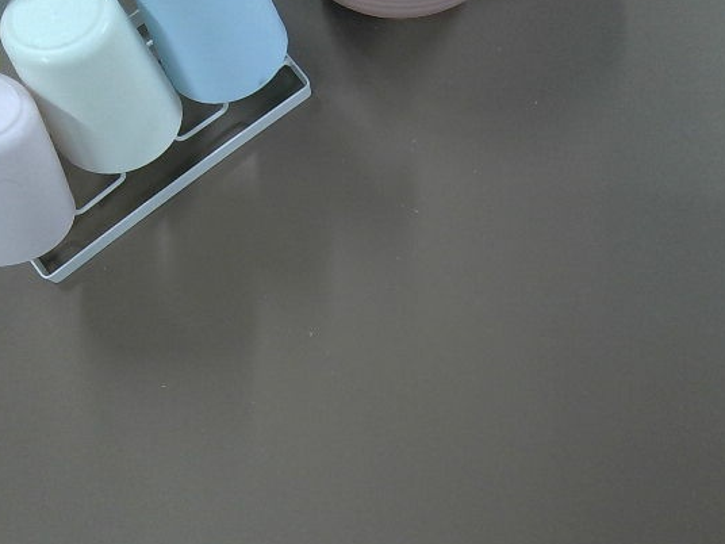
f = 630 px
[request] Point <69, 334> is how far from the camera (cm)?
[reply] around 41.9 cm
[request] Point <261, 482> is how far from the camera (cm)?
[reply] around 39.4 cm
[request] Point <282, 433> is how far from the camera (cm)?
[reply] around 40.1 cm
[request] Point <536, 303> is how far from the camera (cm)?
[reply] around 41.5 cm
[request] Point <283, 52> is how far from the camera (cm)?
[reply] around 36.1 cm
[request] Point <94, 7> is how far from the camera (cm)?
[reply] around 29.1 cm
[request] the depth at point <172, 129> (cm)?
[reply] around 35.4 cm
